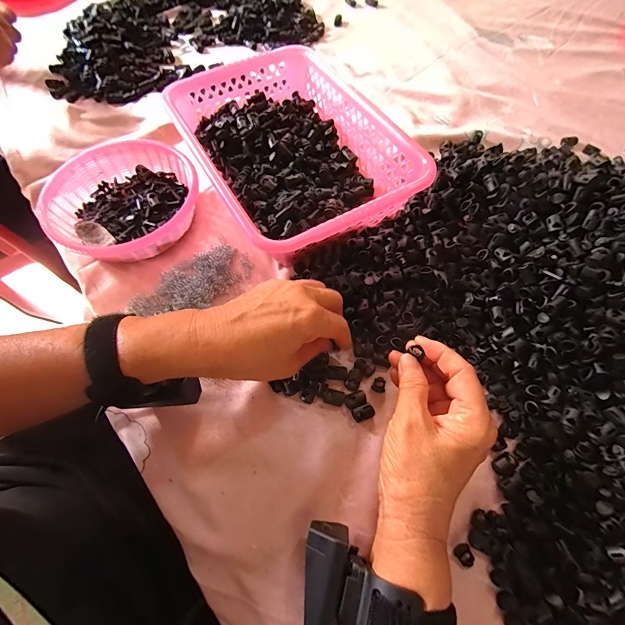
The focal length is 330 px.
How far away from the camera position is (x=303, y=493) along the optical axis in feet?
0.91

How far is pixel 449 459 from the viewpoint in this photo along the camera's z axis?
8.41 inches

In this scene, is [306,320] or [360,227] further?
[360,227]

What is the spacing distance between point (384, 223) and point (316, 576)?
346 mm

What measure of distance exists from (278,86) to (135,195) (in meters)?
0.26

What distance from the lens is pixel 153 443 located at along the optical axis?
1.014 ft

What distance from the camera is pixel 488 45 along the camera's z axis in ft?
1.92

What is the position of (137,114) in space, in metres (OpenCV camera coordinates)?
(-0.269, -0.305, 0.509)

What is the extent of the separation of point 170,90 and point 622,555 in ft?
2.05

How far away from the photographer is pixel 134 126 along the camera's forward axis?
0.50 m

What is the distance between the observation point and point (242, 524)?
10.61 inches

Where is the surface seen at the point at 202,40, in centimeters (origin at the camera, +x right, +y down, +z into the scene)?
(-19.8, -49.2, 59.6)

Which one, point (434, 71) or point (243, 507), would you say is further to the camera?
point (434, 71)

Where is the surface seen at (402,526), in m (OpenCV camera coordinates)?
(0.057, 0.136, 0.209)

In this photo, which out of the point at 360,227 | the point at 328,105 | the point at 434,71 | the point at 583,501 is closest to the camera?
the point at 583,501

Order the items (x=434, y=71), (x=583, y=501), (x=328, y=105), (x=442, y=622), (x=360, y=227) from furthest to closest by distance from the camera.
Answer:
(x=434, y=71)
(x=328, y=105)
(x=360, y=227)
(x=583, y=501)
(x=442, y=622)

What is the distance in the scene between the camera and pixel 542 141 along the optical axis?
47.4 centimetres

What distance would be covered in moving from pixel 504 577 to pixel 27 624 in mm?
318

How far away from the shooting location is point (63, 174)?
1.288 ft

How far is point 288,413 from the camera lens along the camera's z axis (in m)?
0.31

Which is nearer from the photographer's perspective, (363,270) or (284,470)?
(284,470)

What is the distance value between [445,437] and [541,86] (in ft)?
1.99

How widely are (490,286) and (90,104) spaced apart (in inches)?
25.38
